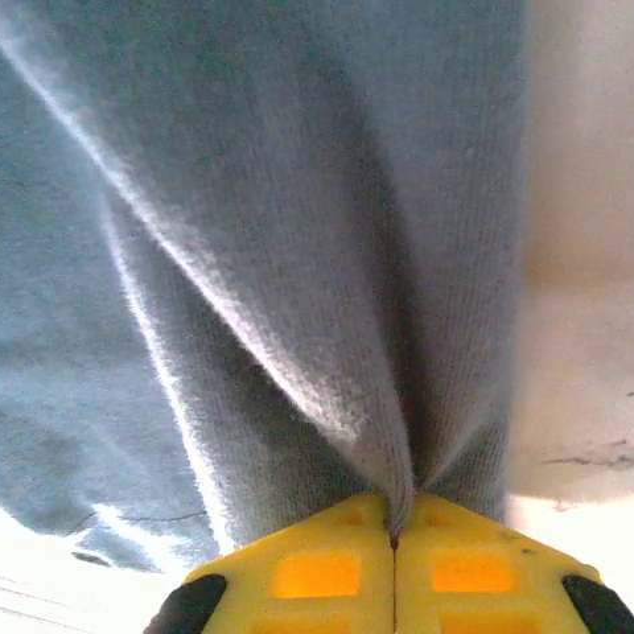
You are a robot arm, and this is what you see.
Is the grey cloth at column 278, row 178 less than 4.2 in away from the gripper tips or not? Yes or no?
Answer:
Yes.
